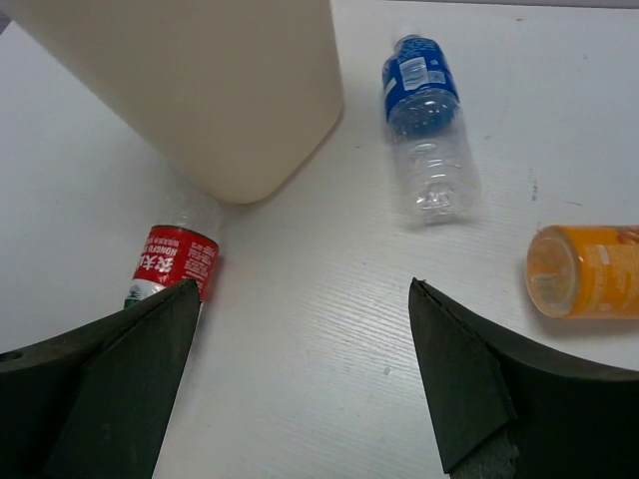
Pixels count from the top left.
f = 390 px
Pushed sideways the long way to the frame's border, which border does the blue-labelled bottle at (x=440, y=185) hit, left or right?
left
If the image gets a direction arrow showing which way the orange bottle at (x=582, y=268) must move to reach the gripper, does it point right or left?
left
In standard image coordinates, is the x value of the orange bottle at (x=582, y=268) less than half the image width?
no
